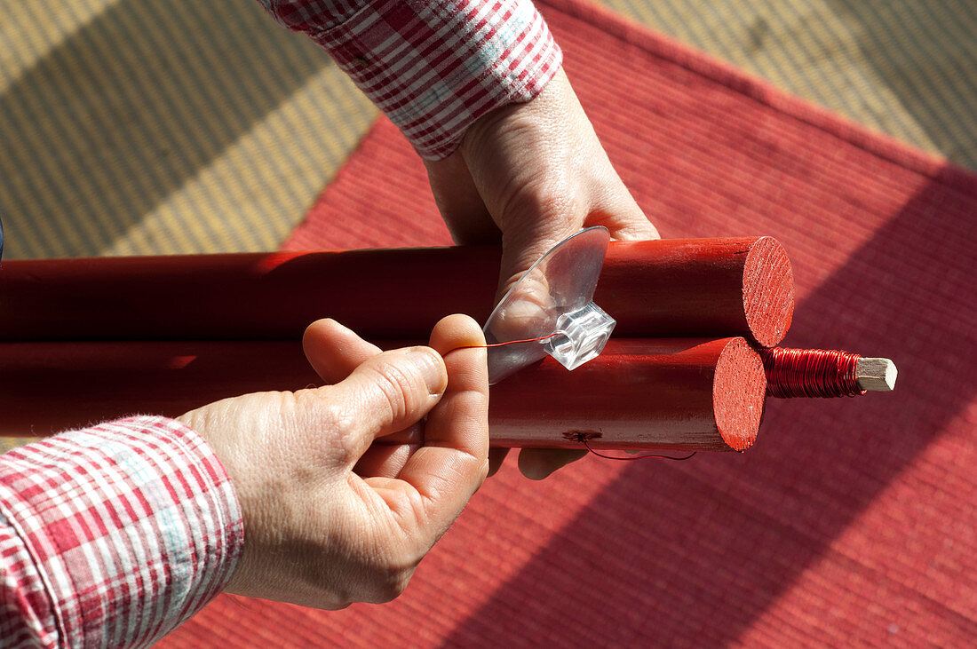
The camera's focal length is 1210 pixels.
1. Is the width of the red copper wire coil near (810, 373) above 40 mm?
no
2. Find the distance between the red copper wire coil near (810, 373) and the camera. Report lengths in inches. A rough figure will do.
16
